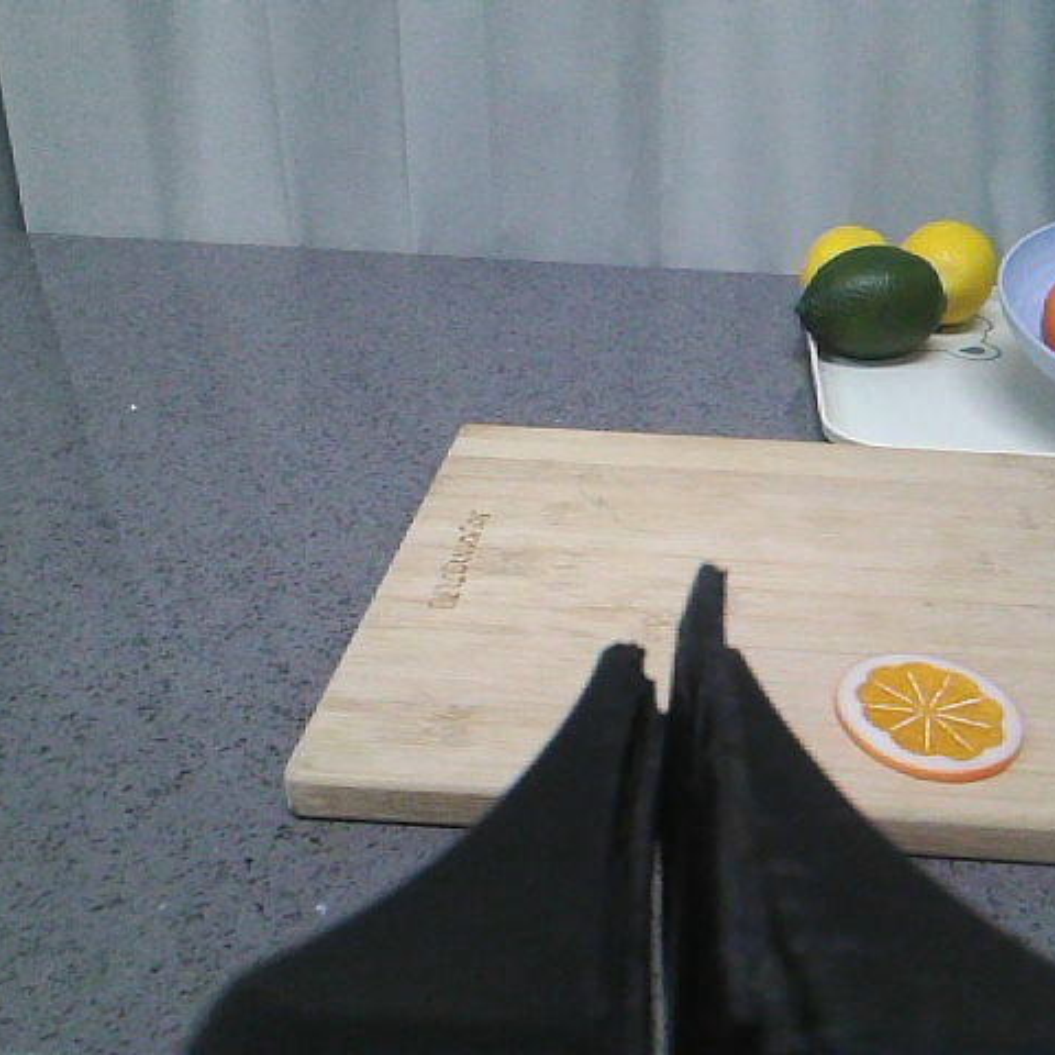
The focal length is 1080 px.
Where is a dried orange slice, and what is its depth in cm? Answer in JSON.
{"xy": [928, 715], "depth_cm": 34.3}
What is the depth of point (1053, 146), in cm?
76.8
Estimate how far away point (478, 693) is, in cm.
34.9
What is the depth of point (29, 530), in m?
0.46
